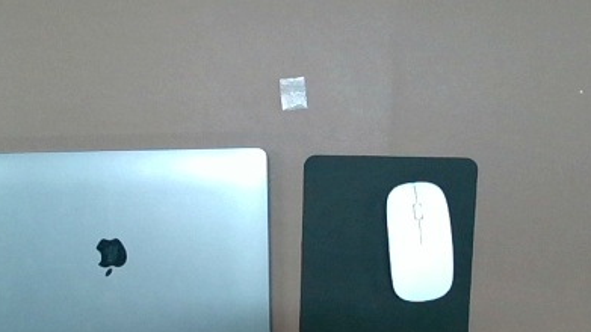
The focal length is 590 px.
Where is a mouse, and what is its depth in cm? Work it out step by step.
Position in the image: (422, 242)
Edges: (416, 181), (424, 300)
Span in the image = sqrt((424 - 416)^2 + (300 - 181)^2) = 119 px
Real span: about 11.2 cm
Depth = focal length * real span / span in the image = 590 * 11.2 / 119 = 55.5 cm
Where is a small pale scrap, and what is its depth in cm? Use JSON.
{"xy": [293, 95], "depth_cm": 55.3}
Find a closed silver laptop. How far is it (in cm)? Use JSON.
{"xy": [120, 258], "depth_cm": 57.5}
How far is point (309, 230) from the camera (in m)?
0.567
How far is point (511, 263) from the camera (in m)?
0.556
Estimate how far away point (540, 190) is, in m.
0.547
